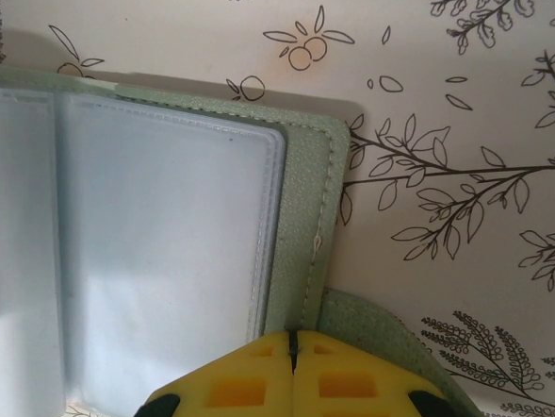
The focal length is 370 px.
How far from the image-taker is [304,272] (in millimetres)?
87

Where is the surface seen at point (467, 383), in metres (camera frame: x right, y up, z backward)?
(0.046, -0.042, -0.086)

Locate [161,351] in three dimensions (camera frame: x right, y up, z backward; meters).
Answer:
(-0.033, -0.040, -0.104)

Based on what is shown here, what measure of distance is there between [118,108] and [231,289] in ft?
0.174

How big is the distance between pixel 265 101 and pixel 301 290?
0.148 ft

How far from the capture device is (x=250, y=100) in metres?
0.086

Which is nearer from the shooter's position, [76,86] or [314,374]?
[314,374]

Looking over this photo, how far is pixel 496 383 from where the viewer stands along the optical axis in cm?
8.4

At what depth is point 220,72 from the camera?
0.284 feet

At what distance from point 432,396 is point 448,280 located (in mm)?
30

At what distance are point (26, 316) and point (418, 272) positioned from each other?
10.4 cm

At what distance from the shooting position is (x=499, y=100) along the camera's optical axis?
0.071m

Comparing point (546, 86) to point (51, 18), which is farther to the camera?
point (51, 18)

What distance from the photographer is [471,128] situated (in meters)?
0.074

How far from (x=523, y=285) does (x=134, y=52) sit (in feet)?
0.347

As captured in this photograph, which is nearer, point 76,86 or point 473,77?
point 473,77

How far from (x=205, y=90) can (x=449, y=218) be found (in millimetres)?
63

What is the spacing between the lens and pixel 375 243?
0.279 feet

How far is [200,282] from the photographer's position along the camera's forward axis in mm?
95

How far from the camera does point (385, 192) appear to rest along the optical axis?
82 millimetres

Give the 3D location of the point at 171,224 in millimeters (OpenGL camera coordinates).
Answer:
(-27, -4, -94)
